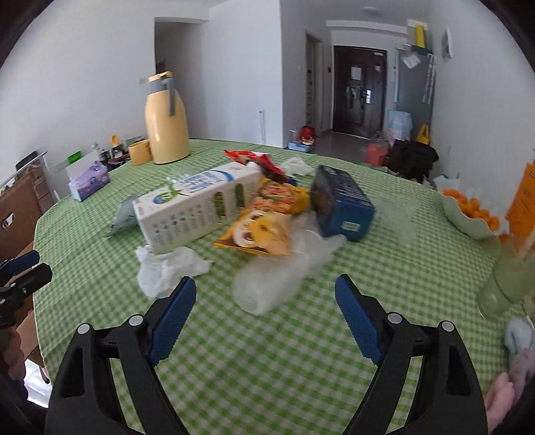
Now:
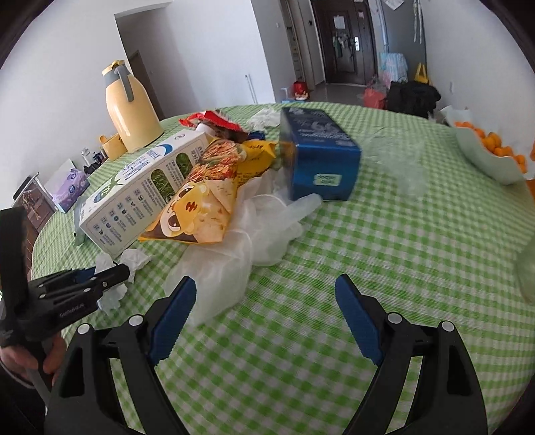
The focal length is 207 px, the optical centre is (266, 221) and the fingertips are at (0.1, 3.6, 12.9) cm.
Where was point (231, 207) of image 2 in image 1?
[290, 235]
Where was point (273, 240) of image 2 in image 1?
[316, 261]
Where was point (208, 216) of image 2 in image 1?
[277, 237]
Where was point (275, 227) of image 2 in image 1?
[318, 252]
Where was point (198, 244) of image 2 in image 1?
[268, 255]
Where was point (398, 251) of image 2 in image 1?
[391, 278]
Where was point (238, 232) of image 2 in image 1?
[298, 252]
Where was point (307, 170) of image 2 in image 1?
[339, 217]
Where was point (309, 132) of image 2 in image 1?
[342, 192]
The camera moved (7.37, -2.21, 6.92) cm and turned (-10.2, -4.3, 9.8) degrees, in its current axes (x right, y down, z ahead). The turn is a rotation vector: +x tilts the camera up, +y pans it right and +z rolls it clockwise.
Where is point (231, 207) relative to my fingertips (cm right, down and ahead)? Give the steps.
Same point in image 1: (290, 235)
Lens distortion: small
With the camera's turn undone = (290, 235) rotated by (10.2, 4.3, -9.8) degrees = (305, 192)
Parallax in x = 305 − 231 = 74 px
Pixels from centre = 305 − 266 = 39 px
Depth = (focal length × move right − pixels from centre × move ahead) / parallax = (207 × 7.37 − 39 × 6.92) / 74 = (1525.59 − 269.88) / 74 = 1255.71 / 74 = 17.0 cm
Right of the camera = (x − centre x) × depth / focal length = (231 − 266) × 17.0 / 207 = -2.9 cm
Down from the camera = (y − centre y) × depth / focal length = (207 − 221) × 17.0 / 207 = -1.1 cm
From the fingertips = (right, down, depth) − fingertips = (-2.9, -1.1, 17.0) − (0.1, 3.6, 12.9) = (-3.0, -4.7, 4.1) cm
Between the fingers? no
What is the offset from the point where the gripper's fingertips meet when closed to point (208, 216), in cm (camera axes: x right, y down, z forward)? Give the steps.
Same point in image 1: (277, 237)
Lens distortion: small
With the camera's turn undone = (277, 237) rotated by (10.2, 4.3, -9.8) degrees = (292, 197)
Parallax in x = 292 − 208 = 84 px
Pixels from centre = 292 − 266 = 26 px
Depth = (focal length × move right − pixels from centre × move ahead) / parallax = (207 × 7.37 − 26 × 6.92) / 84 = (1525.59 − 179.92) / 84 = 1345.67 / 84 = 16.0 cm
Right of the camera = (x − centre x) × depth / focal length = (208 − 266) × 16.0 / 207 = -4.5 cm
Down from the camera = (y − centre y) × depth / focal length = (216 − 221) × 16.0 / 207 = -0.4 cm
From the fingertips = (right, down, depth) − fingertips = (-4.5, -0.4, 16.0) − (0.1, 3.6, 12.9) = (-4.6, -4.0, 3.1) cm
Between the fingers? no
